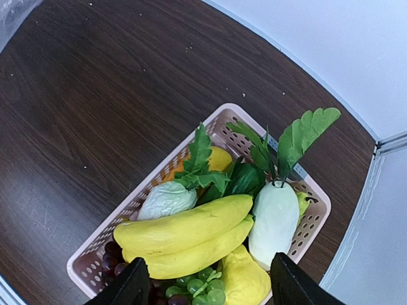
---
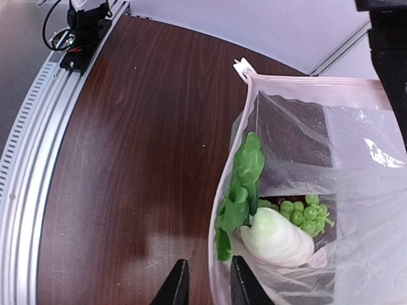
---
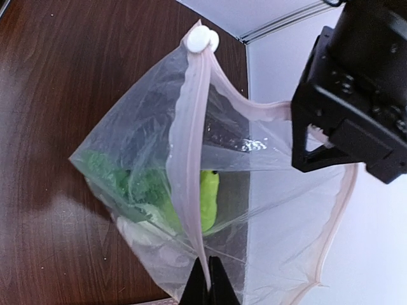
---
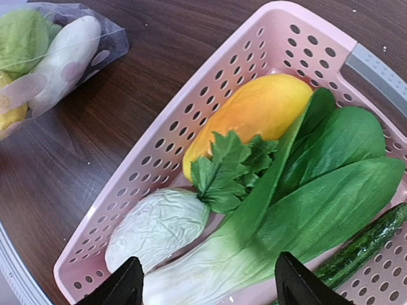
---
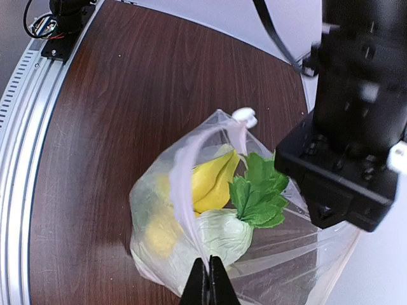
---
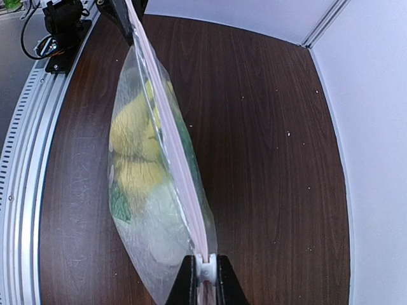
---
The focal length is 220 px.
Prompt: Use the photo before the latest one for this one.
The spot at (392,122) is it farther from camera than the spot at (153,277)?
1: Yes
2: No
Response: 2

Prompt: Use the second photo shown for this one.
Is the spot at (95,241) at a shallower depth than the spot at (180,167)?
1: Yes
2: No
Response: 1

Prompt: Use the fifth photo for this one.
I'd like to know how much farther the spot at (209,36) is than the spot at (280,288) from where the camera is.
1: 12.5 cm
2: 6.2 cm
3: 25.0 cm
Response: 1

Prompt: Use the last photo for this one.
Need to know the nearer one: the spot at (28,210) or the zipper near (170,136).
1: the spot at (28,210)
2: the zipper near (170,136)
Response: 2

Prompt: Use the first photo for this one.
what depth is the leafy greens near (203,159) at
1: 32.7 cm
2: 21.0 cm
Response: 2

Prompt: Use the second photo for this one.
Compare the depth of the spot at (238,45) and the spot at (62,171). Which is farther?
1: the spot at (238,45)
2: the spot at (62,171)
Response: 1

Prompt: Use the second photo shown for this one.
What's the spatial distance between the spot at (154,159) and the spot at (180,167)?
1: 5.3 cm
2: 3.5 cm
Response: 1

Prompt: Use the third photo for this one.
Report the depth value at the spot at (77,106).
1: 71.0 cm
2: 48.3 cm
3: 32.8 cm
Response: 3

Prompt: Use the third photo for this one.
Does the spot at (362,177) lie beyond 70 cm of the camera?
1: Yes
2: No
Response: 2

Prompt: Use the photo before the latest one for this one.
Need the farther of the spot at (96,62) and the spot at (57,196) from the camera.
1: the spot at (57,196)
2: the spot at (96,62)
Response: 2

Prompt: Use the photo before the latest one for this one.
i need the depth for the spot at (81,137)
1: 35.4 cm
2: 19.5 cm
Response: 1

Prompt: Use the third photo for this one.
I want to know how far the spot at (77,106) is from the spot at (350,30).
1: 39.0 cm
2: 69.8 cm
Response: 1

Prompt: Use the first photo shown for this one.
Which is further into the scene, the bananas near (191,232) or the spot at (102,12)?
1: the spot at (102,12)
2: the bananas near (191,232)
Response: 1

